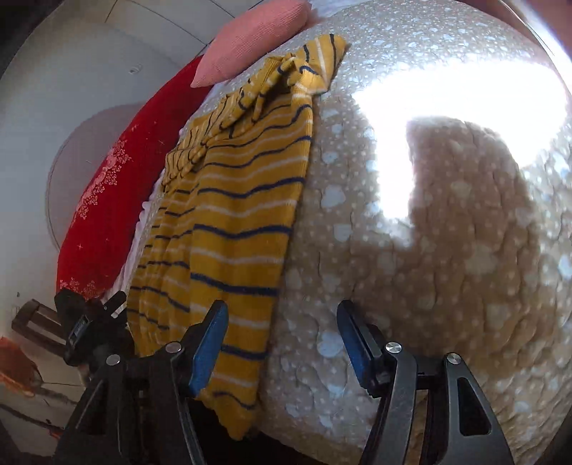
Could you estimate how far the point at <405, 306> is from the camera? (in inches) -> Maybe 3.4 inches.
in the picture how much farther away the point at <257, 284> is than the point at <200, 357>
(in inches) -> It's 2.9 inches farther away.
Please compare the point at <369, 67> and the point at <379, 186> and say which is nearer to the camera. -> The point at <379, 186> is closer.
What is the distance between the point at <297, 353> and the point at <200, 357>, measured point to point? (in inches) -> Best guess: 2.4 inches.
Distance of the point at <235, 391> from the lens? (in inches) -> Around 5.0 inches.
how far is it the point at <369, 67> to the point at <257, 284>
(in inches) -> approx 9.2 inches
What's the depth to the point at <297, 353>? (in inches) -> Looks like 4.5 inches.
